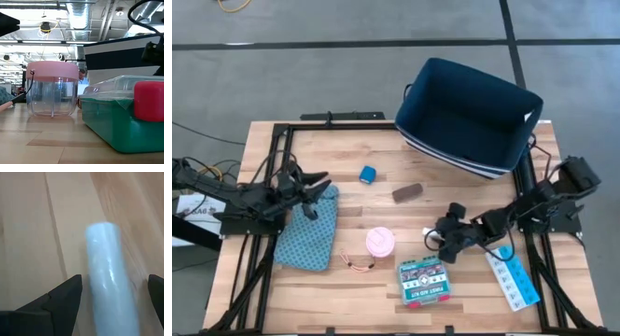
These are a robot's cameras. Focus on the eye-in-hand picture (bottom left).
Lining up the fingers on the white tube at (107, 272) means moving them 0.6cm left and 1.1cm up.
